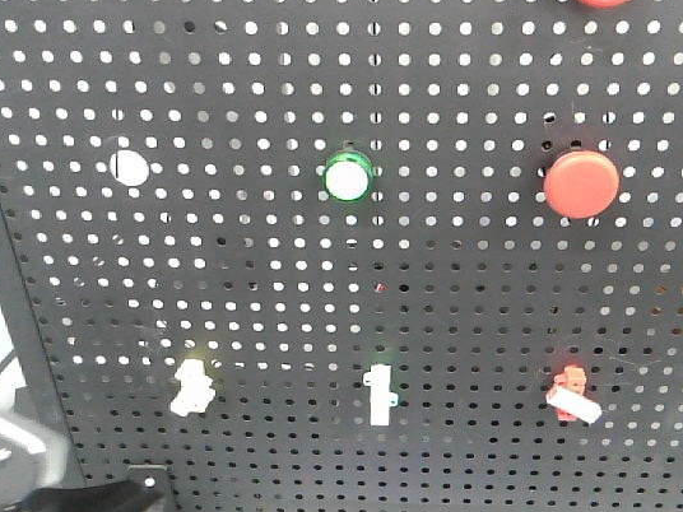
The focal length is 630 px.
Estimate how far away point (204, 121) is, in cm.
34.7
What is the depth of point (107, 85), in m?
0.343
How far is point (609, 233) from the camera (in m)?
0.372
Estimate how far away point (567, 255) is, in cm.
37.9
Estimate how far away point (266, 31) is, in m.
0.324
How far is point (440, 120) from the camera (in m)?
0.344
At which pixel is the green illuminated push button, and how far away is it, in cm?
(348, 176), 34.5 cm
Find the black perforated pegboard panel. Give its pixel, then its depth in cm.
(319, 228), 37.5 cm
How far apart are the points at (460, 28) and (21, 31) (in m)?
0.231
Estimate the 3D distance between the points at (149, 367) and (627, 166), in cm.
33.7
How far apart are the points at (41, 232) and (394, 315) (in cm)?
22.4
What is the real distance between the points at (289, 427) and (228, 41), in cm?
26.8
